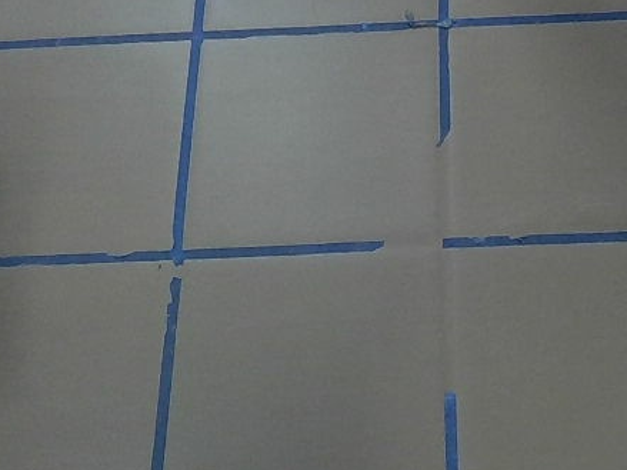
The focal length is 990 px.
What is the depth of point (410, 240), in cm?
88.9
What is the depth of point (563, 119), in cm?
93.3
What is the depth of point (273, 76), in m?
0.970
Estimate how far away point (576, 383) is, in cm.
82.6
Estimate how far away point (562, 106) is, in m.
0.937
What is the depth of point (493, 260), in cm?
87.4
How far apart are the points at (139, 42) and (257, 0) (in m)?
0.126
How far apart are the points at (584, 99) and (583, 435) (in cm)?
32.4
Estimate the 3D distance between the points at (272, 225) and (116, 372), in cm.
18.7
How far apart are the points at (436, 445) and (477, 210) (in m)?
0.219
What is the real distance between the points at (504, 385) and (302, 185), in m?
0.265
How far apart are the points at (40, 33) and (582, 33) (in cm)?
54.3
